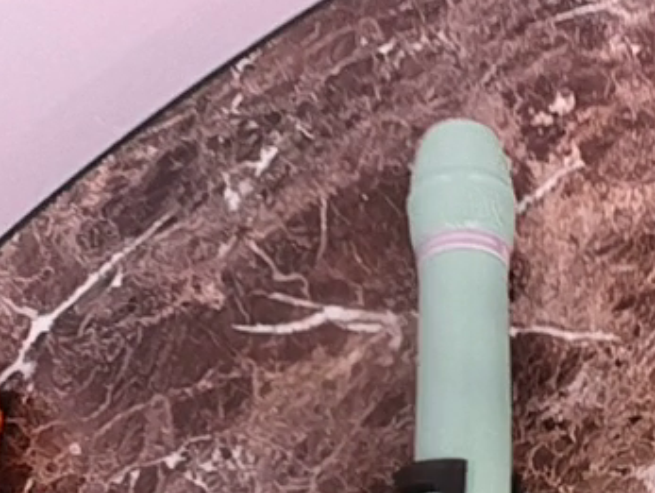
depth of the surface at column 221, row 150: 14.4 in
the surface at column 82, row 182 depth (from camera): 15.6 in
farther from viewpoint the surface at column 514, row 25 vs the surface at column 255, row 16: The surface at column 255, row 16
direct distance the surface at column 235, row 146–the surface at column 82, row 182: 4.4 in
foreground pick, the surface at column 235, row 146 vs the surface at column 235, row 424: The surface at column 235, row 424
